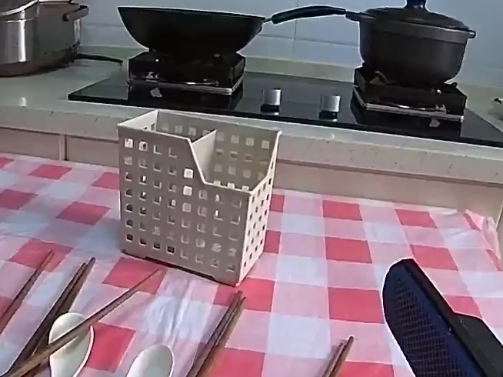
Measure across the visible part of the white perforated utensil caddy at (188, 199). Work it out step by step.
Real span ≈ 16.2 cm
Opposite edges: (179, 266), (200, 117)
Apparent span = √((200 − 179)² + (266 − 117)²) = 150 px
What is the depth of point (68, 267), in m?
0.48
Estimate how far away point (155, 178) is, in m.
0.47
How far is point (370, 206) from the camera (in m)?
0.66
